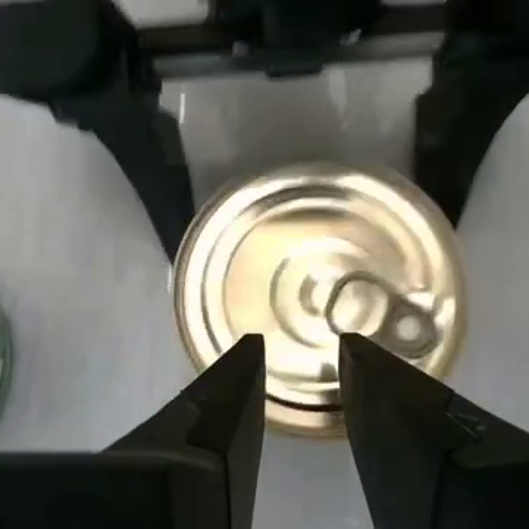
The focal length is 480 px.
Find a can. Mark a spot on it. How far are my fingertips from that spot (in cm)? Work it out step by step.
Where the fingertips would meet: at (303, 354), depth ≈ 11.0 cm
Can: at (319, 257), depth ≈ 14.3 cm
Ahead = object depth - fingertip depth = 14.3 - 11.0 = 3.3 cm
Right of the fingertips ≈ 0.8 cm
Down from the fingertips ≈ -2.3 cm
Straight-line distance = √(ahead² + right² + down²) = √(3.3² + 0.8² + (-2.3)²) = 4.1 cm
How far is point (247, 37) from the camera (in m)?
0.14
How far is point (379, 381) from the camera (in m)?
0.08
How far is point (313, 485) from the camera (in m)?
0.17
